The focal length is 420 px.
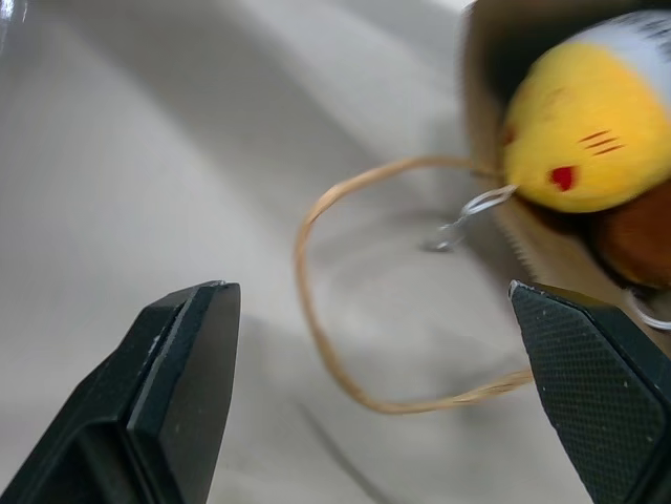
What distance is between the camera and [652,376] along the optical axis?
0.06 meters

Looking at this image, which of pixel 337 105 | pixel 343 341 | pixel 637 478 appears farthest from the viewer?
pixel 337 105

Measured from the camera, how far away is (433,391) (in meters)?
0.13

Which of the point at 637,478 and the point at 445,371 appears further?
the point at 445,371

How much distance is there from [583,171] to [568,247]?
0.03 meters

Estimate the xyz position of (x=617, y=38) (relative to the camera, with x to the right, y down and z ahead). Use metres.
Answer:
(0.100, -0.075, 0.143)

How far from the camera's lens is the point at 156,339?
0.217 ft

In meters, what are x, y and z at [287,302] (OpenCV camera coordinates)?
(-0.014, 0.017, 0.139)

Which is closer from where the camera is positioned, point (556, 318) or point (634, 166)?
point (556, 318)

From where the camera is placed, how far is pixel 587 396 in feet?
0.24

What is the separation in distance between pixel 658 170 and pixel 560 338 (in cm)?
10.1

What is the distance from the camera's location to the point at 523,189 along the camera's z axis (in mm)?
152

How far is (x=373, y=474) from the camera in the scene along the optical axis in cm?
11.5

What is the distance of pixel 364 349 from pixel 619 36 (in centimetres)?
14.1

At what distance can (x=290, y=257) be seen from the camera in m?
0.15

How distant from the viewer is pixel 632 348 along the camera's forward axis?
0.07 m

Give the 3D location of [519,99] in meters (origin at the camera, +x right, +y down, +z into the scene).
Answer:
(0.073, -0.059, 0.157)

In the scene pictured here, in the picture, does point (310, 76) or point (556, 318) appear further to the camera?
point (310, 76)

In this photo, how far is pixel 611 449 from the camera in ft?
0.22

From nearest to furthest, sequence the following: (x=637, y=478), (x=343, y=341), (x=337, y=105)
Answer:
(x=637, y=478) < (x=343, y=341) < (x=337, y=105)

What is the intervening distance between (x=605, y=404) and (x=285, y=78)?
7.36 inches

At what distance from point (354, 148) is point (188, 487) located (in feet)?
0.50

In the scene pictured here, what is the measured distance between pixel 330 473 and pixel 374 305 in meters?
0.06
